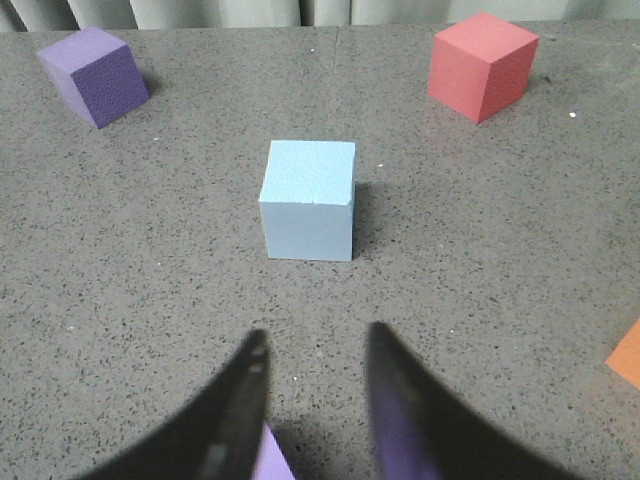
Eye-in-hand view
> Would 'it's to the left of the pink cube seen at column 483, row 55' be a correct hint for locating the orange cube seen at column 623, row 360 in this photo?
no
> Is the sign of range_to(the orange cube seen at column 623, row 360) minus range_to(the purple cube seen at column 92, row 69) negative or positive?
negative
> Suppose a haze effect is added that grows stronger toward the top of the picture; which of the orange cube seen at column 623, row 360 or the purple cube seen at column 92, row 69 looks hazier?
the purple cube
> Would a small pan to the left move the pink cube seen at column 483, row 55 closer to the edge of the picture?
yes
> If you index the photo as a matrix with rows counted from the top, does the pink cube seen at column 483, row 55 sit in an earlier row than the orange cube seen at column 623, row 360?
yes
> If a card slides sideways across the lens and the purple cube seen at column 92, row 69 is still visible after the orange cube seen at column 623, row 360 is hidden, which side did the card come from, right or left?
right
